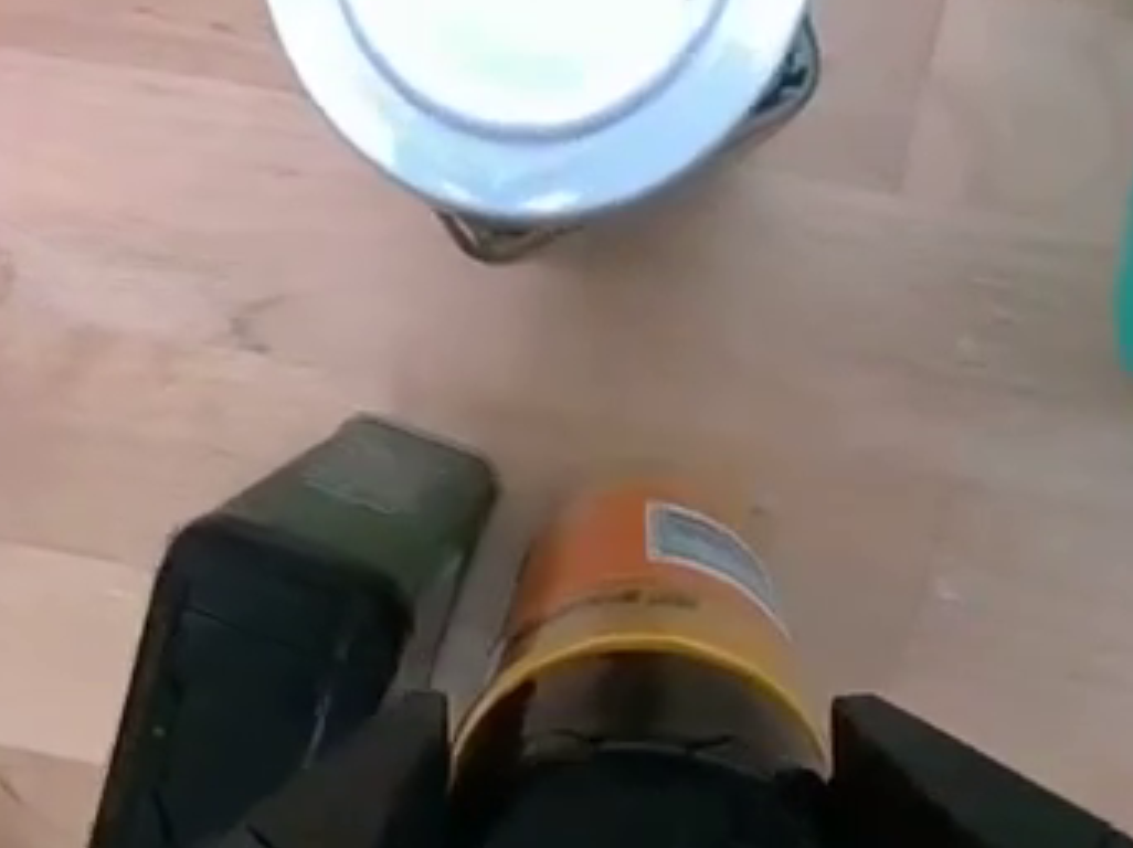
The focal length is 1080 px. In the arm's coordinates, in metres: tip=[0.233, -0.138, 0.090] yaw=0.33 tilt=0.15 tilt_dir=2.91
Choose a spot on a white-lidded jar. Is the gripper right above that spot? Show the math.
White-lidded jar: pixel (538, 51)
Going straight down, the gripper lands at: (645, 729)
Error right in the picture ~ -0.009 m
Error up in the picture ~ 0.062 m
Picture right, in the arm's axes = (cos(yaw), sin(yaw)) = (cos(0.33), sin(0.33)) = (0.946, 0.324)
Picture up, in the arm's axes = (-sin(yaw), cos(yaw)) = (-0.324, 0.946)
Move = error right * picture right + error up * picture up = -0.009 * (0.946, 0.324) + 0.062 * (-0.324, 0.946) = (-0.029, 0.056) m
Goal = tip + move = (0.233, -0.138) + (-0.029, 0.056) = (0.204, -0.082) m
Distance to move = sqrt((-0.029)**2 + 0.056**2) = 0.063 m
Lined up (within 0.02 m)? 0.063 >= 0.02, so no
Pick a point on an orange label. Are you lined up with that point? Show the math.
Orange label: pixel (641, 627)
Going straight down, the gripper lands at: (645, 729)
Error right in the picture ~ -0.001 m
Error up in the picture ~ 0.010 m
Picture right, in the arm's axes = (cos(yaw), sin(yaw)) = (cos(0.33), sin(0.33)) = (0.946, 0.324)
Picture up, in the arm's axes = (-sin(yaw), cos(yaw)) = (-0.324, 0.946)
Move = error right * picture right + error up * picture up = -0.001 * (0.946, 0.324) + 0.010 * (-0.324, 0.946) = (-0.004, 0.009) m
Goal = tip + move = (0.233, -0.138) + (-0.004, 0.009) = (0.229, -0.129) m
Distance to move = sqrt((-0.004)**2 + 0.009**2) = 0.010 m
Lined up (within 0.02 m)? 0.010 < 0.02, so yes
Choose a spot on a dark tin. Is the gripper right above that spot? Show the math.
Dark tin: pixel (293, 660)
Going straight down, the gripper lands at: (645, 729)
Error right in the picture ~ -0.042 m
Error up in the picture ~ 0.000 m
Picture right, in the arm's axes = (cos(yaw), sin(yaw)) = (cos(0.33), sin(0.33)) = (0.946, 0.324)
Picture up, in the arm's axes = (-sin(yaw), cos(yaw)) = (-0.324, 0.946)
Move = error right * picture right + error up * picture up = -0.042 * (0.946, 0.324) + 0.000 * (-0.324, 0.946) = (-0.040, -0.014) m
Goal = tip + move = (0.233, -0.138) + (-0.040, -0.014) = (0.193, -0.152) m
Distance to move = sqrt((-0.040)**2 + (-0.014)**2) = 0.042 m
Lined up (within 0.02 m)? 0.042 >= 0.02, so no
